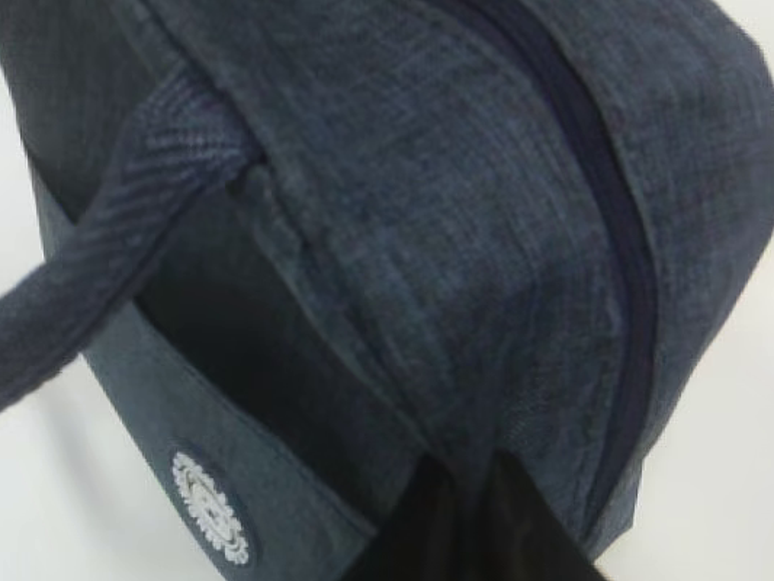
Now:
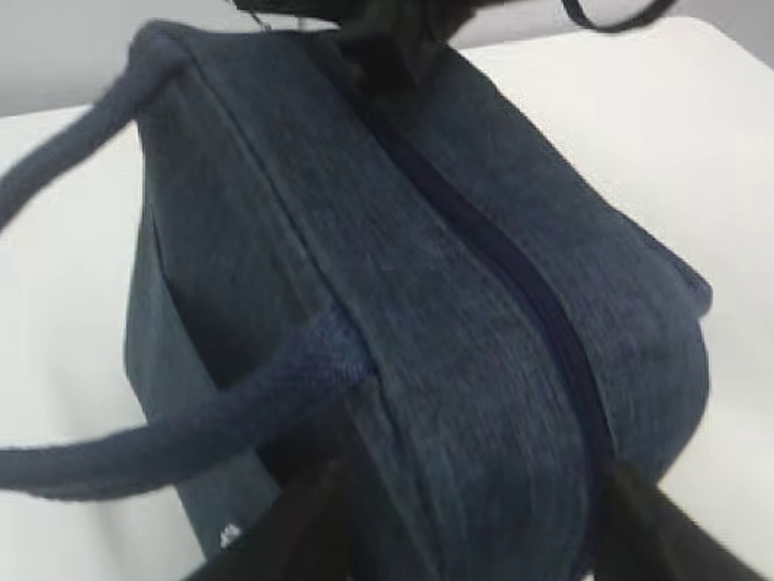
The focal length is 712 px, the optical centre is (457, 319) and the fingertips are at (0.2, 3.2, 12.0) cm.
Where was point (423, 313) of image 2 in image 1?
[342, 90]
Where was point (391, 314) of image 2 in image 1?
[286, 87]
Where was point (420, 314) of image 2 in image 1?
[337, 92]
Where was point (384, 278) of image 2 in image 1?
[276, 49]
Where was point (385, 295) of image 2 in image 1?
[278, 68]
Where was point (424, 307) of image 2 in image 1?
[344, 82]
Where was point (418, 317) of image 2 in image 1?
[334, 96]
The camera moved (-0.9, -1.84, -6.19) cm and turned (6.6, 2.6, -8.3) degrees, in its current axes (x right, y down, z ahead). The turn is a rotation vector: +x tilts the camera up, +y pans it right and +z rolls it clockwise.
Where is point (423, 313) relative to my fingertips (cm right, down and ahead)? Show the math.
Match in image 1: (342, 90)
Lens distortion: small
With the camera's turn undone = (342, 90) rotated by (-6.6, -2.6, 8.3) degrees = (340, 160)
Shift in y = 160 − 313 = -153 px
Pixels from centre = 160 − 319 = -159 px
Depth = (focal length × move down − pixels from centre × move ahead) / shift = (712 × (-1.84) − (-159) × (-6.19)) / (-153) = (-1310.08 − 984.21) / (-153) = -2294.29 / (-153) = 15.0 cm
Right of the camera = (x − centre x) × depth / focal length = (423 − 457) × 15.0 / 712 = -0.7 cm
Down from the camera = (y − centre y) × depth / focal length = (313 − 319) × 15.0 / 712 = -0.1 cm
Offset = (right, down, depth) − fingertips = (-0.7, -0.1, 15.0) − (0.2, 3.2, 12.0) = (-0.9, -3.3, 3.0) cm
Is that point where the fingertips would close? no
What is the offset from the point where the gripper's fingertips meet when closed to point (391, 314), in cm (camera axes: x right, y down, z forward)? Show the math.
Match in image 1: (286, 87)
Lens distortion: small
With the camera's turn undone = (286, 87) rotated by (-6.6, -2.6, 8.3) degrees = (286, 149)
Shift in y = 149 − 314 = -165 px
Pixels from centre = 149 − 319 = -170 px
Depth = (focal length × move down − pixels from centre × move ahead) / shift = (712 × (-1.84) − (-170) × (-6.19)) / (-165) = (-1310.08 − 1052.3) / (-165) = -2362.38 / (-165) = 14.3 cm
Right of the camera = (x − centre x) × depth / focal length = (391 − 457) × 14.3 / 712 = -1.3 cm
Down from the camera = (y − centre y) × depth / focal length = (314 − 319) × 14.3 / 712 = -0.1 cm
Offset = (right, down, depth) − fingertips = (-1.3, -0.1, 14.3) − (0.2, 3.2, 12.0) = (-1.5, -3.3, 2.3) cm
Is that point where the fingertips would close? no
